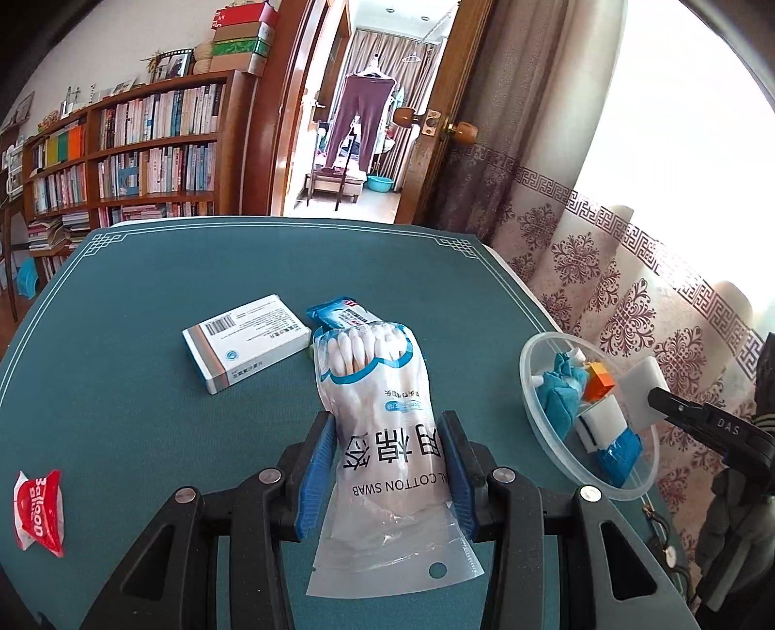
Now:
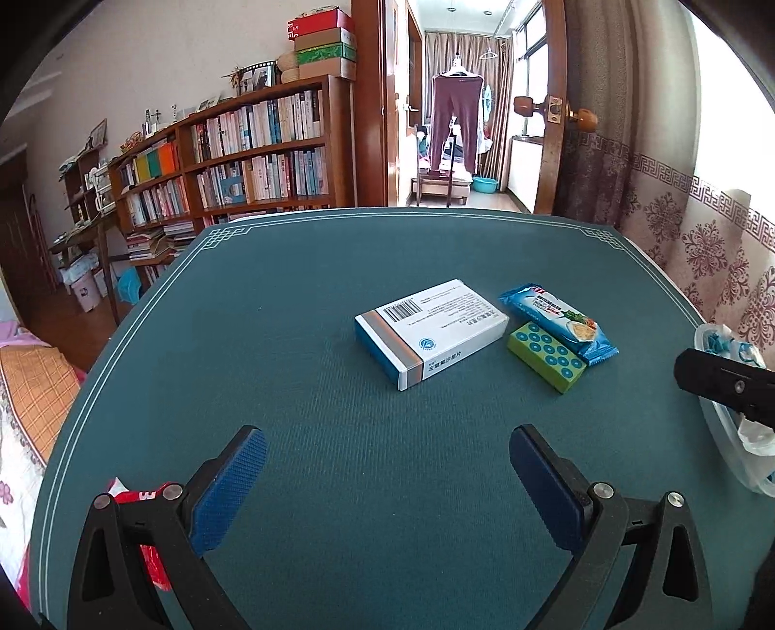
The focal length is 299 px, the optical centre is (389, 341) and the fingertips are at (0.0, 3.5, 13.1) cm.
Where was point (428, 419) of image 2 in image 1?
[227, 420]
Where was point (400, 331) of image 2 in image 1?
[214, 344]
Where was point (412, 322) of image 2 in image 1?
[224, 336]
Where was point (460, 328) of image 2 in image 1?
[262, 341]
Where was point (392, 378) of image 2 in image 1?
[204, 384]
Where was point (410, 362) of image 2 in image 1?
[215, 371]
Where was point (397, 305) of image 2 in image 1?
[217, 320]
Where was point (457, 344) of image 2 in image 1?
[258, 355]
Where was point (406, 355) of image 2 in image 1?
[213, 365]
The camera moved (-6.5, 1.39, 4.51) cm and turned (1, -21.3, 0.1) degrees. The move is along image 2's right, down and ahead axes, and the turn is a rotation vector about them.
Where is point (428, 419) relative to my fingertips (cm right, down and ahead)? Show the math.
Same point in image 1: (227, 420)
Lens distortion: too large to triangulate
Depth by eye ≈ 18.1 cm
Right of the camera ≈ 2.4 cm
Down from the camera ≈ 4.9 cm
From the fingertips = (right, down, depth) - fingertips = (2.4, 4.9, 18.1) - (0.0, 3.5, 13.1) = (2.4, 1.4, 5.0) cm
Between the fingers? no
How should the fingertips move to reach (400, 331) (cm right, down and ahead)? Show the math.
Same point in image 1: (214, 344)
Lens distortion: too large to triangulate
Depth by eye ≈ 20.9 cm
Right of the camera = (x - centre x) · depth / focal length = (400 - 389) · 20.9 / 299 = 0.8 cm
Down from the camera = (y - centre y) · depth / focal length = (331 - 341) · 20.9 / 299 = -0.7 cm
From the fingertips = (right, down, depth) - fingertips = (0.8, -0.7, 20.9) - (0.0, 3.5, 13.1) = (0.8, -4.2, 7.8) cm
Between the fingers? no
